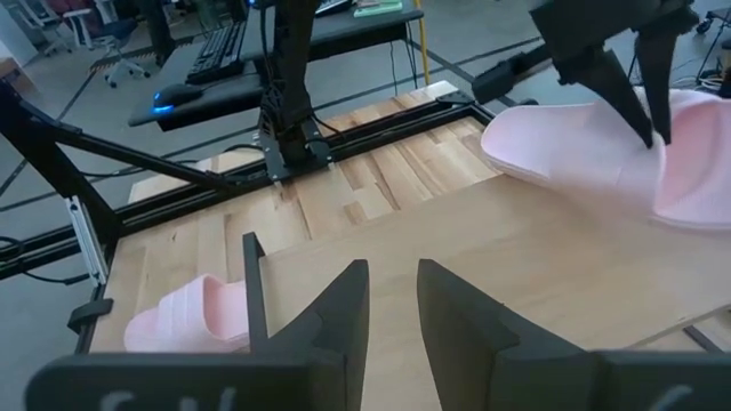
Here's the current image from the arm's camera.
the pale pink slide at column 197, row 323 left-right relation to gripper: Left.
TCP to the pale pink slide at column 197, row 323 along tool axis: 26 centimeters.
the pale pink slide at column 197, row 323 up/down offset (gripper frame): Down 22 centimeters.
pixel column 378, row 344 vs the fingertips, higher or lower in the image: Lower.
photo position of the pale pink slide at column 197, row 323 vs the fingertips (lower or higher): Lower.
